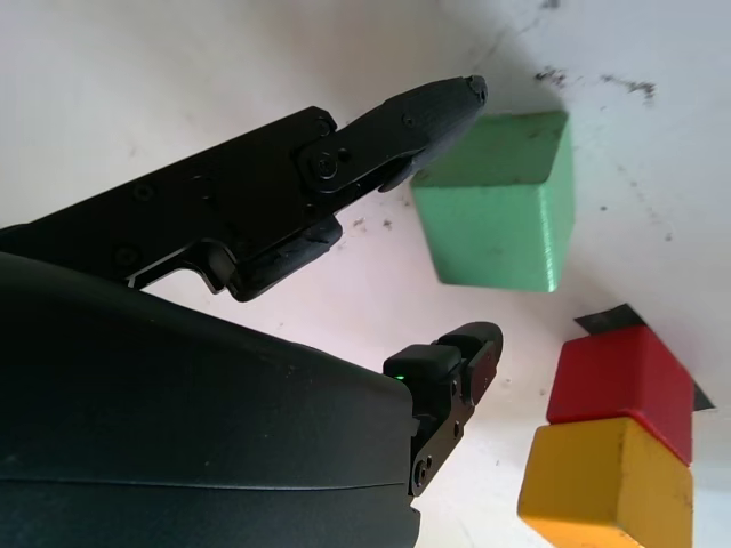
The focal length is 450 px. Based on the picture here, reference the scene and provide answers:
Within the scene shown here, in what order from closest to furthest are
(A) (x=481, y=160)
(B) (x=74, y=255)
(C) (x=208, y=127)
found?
(B) (x=74, y=255) → (A) (x=481, y=160) → (C) (x=208, y=127)

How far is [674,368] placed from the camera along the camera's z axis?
21.7 cm

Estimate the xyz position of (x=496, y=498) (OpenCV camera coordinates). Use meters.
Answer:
(0.123, 0.227, 0.454)

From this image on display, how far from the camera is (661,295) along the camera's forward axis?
0.20m

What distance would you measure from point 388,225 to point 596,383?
0.424 feet

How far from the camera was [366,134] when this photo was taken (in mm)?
96

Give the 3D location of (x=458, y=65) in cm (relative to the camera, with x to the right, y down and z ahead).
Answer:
(3.1, -7.9, 16.8)

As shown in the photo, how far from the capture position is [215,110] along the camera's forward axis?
240 mm

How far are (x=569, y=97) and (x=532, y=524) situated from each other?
177 millimetres

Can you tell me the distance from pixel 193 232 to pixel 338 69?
0.460 ft

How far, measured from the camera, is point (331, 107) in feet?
0.68

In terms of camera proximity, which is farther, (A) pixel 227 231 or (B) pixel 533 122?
(B) pixel 533 122

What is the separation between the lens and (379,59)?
18.0 centimetres

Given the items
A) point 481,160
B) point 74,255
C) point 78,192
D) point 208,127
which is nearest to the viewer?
point 74,255

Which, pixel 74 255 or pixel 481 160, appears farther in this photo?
pixel 481 160

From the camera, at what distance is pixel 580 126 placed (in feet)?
0.54

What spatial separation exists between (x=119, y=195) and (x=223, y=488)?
4.8 cm

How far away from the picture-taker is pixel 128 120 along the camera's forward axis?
0.28 metres

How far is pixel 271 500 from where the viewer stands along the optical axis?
0.219ft

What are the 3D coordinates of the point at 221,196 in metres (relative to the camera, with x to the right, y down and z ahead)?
(-0.028, -0.014, 0.081)

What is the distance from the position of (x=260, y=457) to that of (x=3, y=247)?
4.7 centimetres
